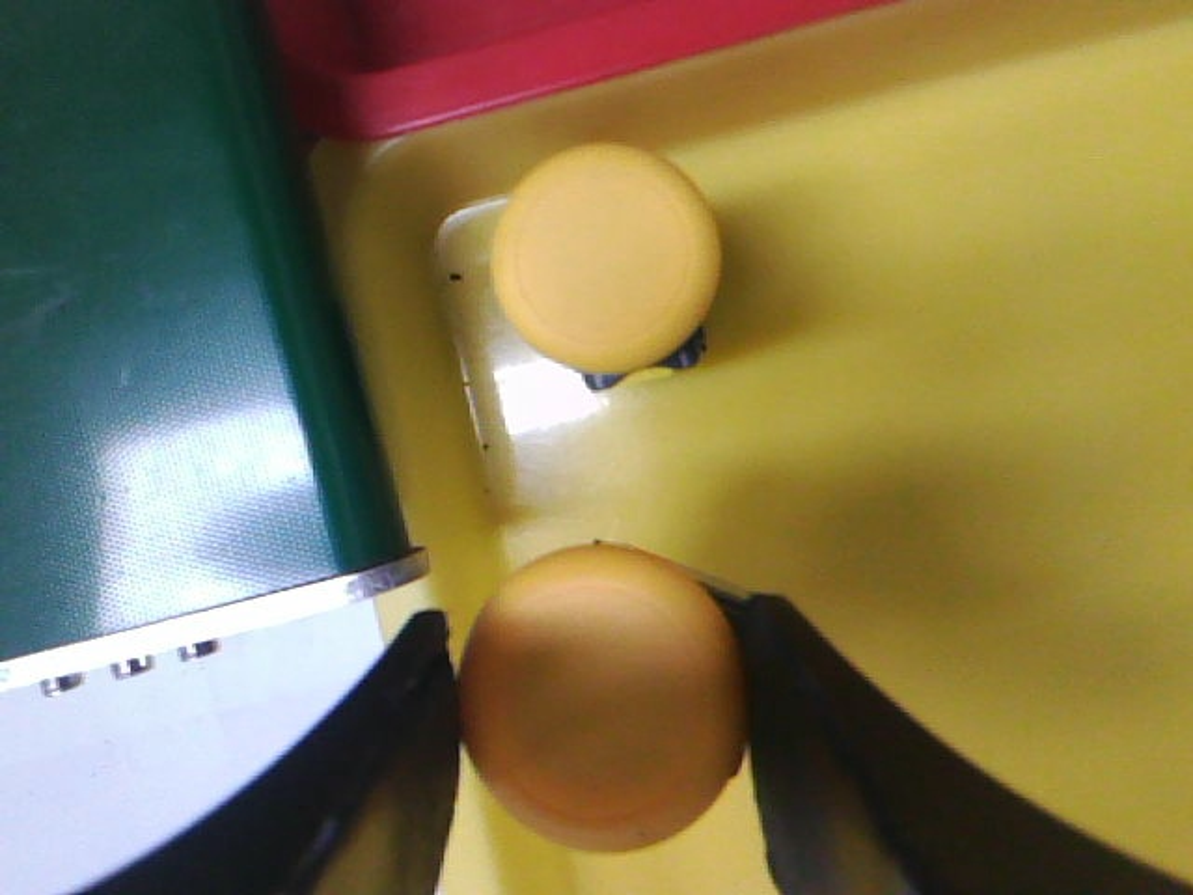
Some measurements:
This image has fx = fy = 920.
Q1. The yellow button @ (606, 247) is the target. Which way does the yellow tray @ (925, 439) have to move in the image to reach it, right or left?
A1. Left.

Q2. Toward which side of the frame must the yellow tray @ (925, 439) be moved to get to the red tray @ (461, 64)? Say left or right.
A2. Left.

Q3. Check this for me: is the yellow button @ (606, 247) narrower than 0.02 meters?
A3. No.

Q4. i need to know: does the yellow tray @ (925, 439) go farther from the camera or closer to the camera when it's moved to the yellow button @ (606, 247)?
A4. Closer.

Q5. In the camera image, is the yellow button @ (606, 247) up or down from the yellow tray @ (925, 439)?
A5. Up.

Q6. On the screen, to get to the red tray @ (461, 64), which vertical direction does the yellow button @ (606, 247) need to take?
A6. Up.

